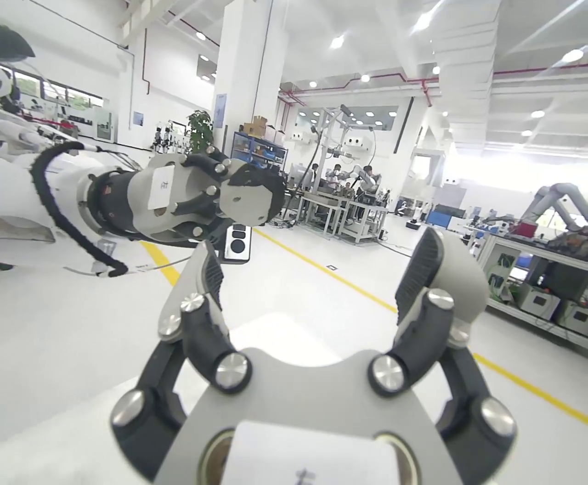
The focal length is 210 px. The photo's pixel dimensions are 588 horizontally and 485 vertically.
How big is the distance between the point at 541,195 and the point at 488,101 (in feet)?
11.49

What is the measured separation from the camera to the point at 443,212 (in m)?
6.23

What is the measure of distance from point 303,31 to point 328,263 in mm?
5785

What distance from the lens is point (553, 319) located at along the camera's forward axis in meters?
2.18

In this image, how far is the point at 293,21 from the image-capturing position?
15.948ft

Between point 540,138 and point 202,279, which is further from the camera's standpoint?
point 540,138

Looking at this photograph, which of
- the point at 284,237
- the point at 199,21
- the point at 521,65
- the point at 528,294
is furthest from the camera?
the point at 199,21

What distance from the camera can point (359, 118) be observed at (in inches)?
265.69

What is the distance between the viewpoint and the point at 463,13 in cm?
334.4

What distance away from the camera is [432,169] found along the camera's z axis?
21.128 ft

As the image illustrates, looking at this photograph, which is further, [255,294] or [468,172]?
[468,172]

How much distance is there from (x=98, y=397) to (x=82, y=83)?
8.04 meters

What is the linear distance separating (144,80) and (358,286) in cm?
771.0

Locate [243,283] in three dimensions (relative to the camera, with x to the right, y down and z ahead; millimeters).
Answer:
(-630, 520, 1881)

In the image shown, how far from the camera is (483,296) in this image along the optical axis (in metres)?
0.07

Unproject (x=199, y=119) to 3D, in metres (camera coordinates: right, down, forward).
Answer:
(-2.681, -2.565, 4.870)

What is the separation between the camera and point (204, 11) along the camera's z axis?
4.97 metres

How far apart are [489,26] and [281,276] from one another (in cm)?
517.6

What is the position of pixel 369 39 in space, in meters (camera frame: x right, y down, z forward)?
(1.341, -4.364, 4.781)

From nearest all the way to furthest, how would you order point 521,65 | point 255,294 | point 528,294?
1. point 255,294
2. point 528,294
3. point 521,65

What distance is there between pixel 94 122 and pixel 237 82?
3686 mm

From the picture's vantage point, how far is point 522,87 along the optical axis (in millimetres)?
4516

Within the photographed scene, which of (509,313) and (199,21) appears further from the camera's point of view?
(199,21)
